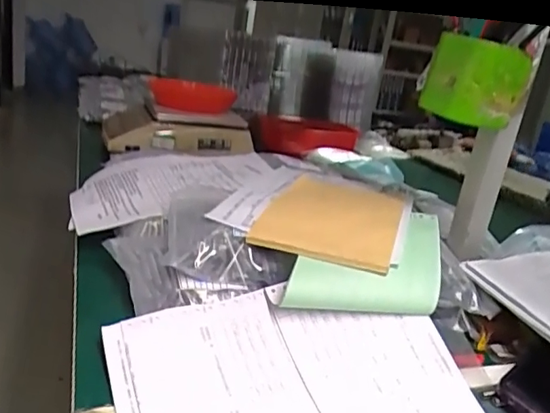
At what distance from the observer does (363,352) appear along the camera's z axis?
0.48 metres

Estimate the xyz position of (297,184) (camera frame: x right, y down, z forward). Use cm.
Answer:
(3.0, -2.9, 69.6)

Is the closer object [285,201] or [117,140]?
[285,201]

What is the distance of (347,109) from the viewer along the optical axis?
181.8 centimetres

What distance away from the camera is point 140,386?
42.1 centimetres

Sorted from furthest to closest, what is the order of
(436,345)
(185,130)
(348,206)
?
(185,130), (348,206), (436,345)

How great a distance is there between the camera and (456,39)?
0.55 meters

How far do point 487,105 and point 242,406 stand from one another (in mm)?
391

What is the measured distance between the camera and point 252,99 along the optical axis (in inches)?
70.39

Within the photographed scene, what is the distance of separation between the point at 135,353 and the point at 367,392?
8.10 inches

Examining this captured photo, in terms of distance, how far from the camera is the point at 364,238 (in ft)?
1.85

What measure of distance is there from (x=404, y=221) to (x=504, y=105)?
6.35 inches

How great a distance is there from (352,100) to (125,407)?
1.54 metres

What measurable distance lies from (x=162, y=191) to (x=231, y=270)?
0.942 ft

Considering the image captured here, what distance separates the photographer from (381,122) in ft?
7.03

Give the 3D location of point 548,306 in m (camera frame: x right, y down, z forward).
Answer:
(0.285, 0.104, 0.543)

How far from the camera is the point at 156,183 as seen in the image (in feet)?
2.63

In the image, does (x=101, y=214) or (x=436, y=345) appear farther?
(x=101, y=214)

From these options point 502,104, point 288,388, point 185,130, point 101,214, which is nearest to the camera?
point 288,388

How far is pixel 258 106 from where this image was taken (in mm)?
1811

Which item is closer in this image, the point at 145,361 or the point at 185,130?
the point at 145,361

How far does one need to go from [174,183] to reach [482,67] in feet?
1.57

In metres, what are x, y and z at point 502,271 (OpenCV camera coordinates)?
(0.268, 0.076, 0.613)
